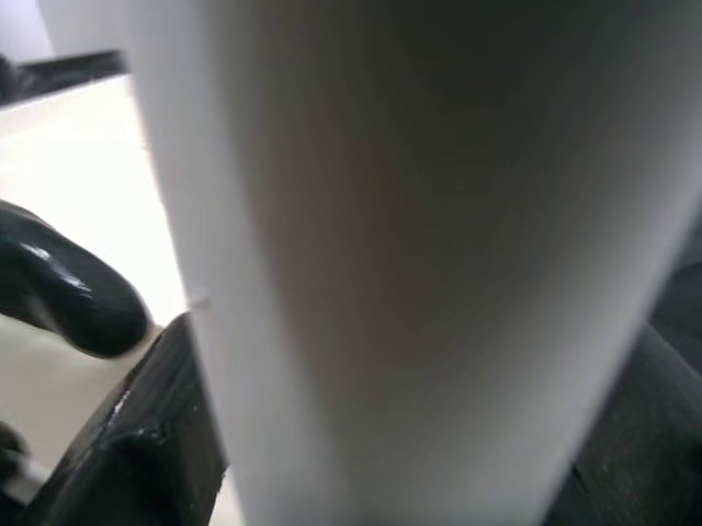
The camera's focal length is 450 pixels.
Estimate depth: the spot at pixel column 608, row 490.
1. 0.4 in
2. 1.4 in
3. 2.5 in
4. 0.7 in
3. 2.5 in
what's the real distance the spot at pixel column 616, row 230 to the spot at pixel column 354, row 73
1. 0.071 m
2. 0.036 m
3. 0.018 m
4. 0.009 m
2. 0.036 m
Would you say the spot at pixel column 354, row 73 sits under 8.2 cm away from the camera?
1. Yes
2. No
1. Yes
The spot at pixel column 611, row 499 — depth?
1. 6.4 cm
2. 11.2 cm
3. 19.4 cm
1. 6.4 cm
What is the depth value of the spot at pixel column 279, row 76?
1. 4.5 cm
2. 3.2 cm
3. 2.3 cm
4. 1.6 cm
1. 4.5 cm
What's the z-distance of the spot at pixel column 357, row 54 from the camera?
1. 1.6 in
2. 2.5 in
1. 1.6 in
